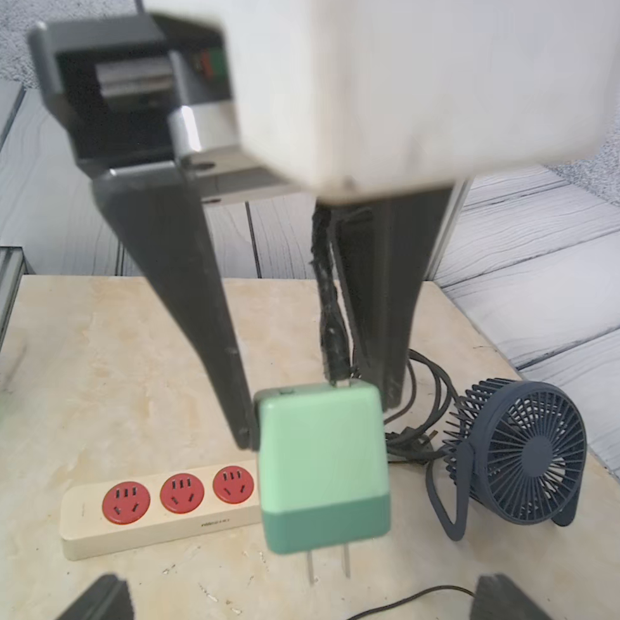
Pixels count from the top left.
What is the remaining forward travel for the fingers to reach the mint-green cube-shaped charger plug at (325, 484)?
About 0.035m along the axis.
